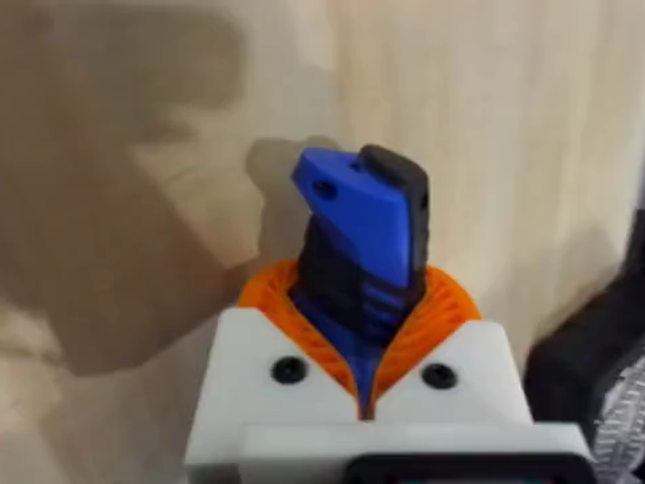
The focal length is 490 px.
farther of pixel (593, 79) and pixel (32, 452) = pixel (593, 79)
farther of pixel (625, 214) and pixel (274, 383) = pixel (625, 214)
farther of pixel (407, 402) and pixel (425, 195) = pixel (425, 195)
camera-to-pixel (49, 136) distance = 5.5 in
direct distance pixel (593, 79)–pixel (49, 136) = 12.0 in
